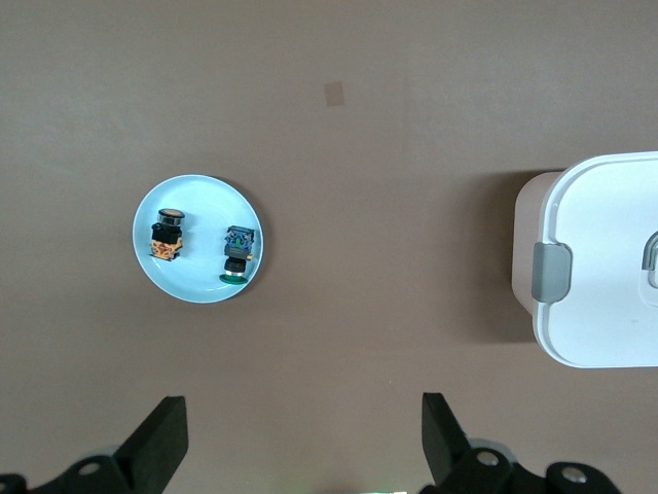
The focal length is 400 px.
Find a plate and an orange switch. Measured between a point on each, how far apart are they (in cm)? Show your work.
Plate: pixel (199, 289), depth ~ 59.3 cm
Orange switch: pixel (167, 236), depth ~ 54.7 cm
Difference in the image plane ~ 8.4 cm
Depth difference = 59.3 - 54.7 = 4.6 cm
Total distance = sqrt(difference in the image plane**2 + depth difference**2) = sqrt(8.4**2 + 4.6**2) = 9.6 cm
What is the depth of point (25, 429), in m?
0.66
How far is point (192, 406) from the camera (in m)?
0.64
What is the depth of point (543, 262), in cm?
42.7
